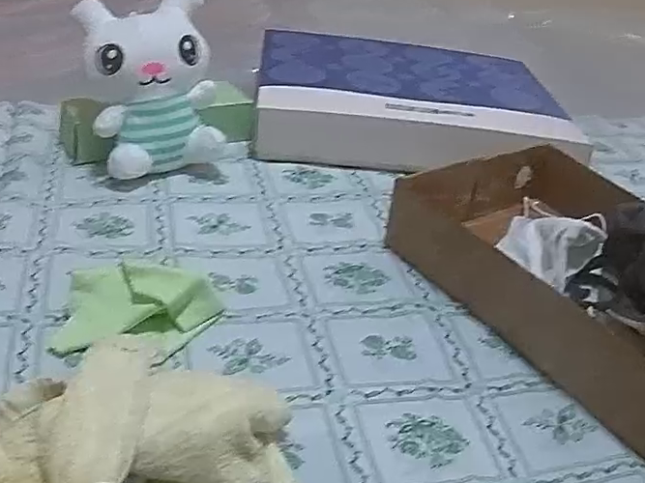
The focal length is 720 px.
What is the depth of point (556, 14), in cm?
140.7
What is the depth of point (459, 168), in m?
0.602
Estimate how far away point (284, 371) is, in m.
0.477
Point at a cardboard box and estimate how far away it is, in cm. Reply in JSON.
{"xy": [445, 242], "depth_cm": 54.0}
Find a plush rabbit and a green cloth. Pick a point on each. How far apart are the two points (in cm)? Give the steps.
Plush rabbit: pixel (144, 64), depth ≈ 62.3 cm
Green cloth: pixel (144, 299), depth ≈ 48.8 cm
Gap across the image ≈ 22.1 cm
Depth gap = 62.3 - 48.8 = 13.5 cm
Straight-line distance = √(gap across the image² + depth gap²) = √(22.1² + 13.5²) = 25.9 cm
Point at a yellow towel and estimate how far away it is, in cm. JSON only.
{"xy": [128, 426], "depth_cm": 37.0}
